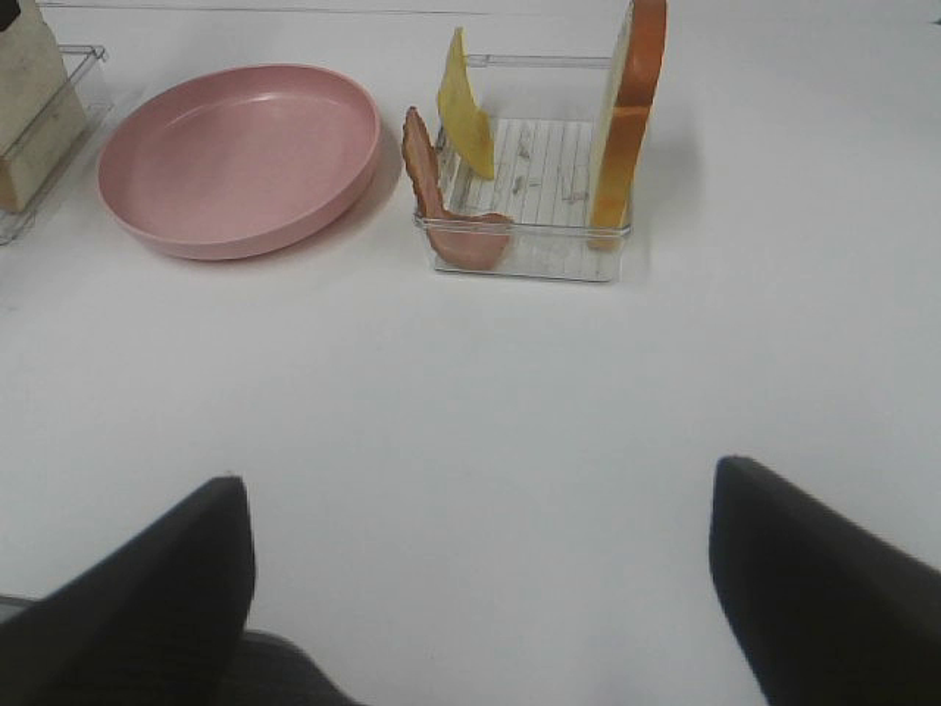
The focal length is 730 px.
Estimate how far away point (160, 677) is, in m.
0.088
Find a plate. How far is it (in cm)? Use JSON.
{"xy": [233, 165], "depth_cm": 56.1}
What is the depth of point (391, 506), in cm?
38.2
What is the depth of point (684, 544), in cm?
36.0
